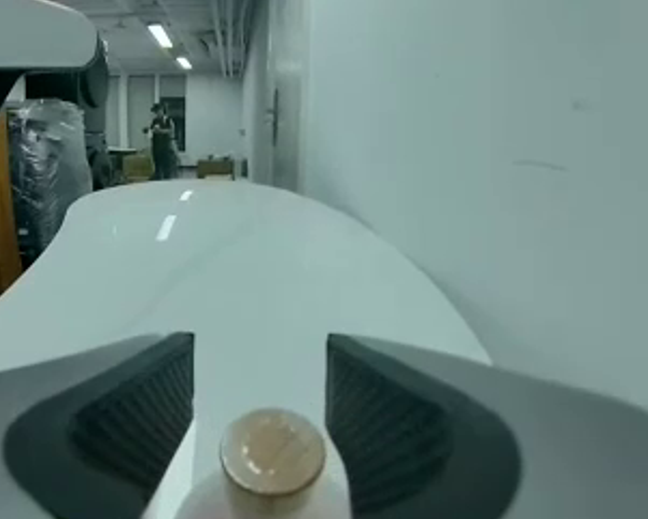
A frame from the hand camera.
closer one (the point at <278, 158>, the point at <351, 108>): The point at <351, 108>
the point at <351, 108> to the point at <171, 108> dist: 3.22 meters
the point at <218, 24> range from camera: 2.33 meters
Euclidean the point at <13, 147>–the point at <218, 24>: 2.24 meters
range to the point at <534, 313>: 0.28 meters
depth at the point at <13, 147>: 0.93 meters
